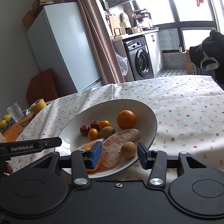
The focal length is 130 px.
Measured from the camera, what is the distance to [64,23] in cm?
84.7

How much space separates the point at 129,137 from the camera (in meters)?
0.23

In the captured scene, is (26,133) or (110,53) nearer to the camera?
(26,133)

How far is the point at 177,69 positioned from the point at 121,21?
148.9 cm

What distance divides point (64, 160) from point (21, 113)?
746mm

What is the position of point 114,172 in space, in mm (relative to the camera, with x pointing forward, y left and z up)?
(151, -3, -77)

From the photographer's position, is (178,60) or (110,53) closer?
(110,53)

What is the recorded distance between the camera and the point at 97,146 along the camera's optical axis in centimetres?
12.0

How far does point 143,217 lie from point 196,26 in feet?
9.10

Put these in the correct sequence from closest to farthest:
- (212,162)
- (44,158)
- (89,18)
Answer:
(44,158)
(212,162)
(89,18)

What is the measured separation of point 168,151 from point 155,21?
2854 mm

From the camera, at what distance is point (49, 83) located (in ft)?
3.46

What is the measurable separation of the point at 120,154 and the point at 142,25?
278.6 centimetres

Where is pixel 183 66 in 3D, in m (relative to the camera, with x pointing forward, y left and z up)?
(2.185, -1.432, 0.925)

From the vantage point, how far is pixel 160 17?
197.8 centimetres

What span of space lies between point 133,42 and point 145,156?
1781mm

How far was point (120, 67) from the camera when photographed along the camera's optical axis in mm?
1389

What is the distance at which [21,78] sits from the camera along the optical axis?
1.09 meters

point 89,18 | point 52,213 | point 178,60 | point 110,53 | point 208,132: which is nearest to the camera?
point 52,213

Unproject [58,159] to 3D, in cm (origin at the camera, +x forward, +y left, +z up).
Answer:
(8.2, 3.9, -3.3)

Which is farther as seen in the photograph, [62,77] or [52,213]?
[62,77]

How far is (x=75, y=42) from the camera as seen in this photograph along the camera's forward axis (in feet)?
3.20

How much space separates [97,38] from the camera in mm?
1071
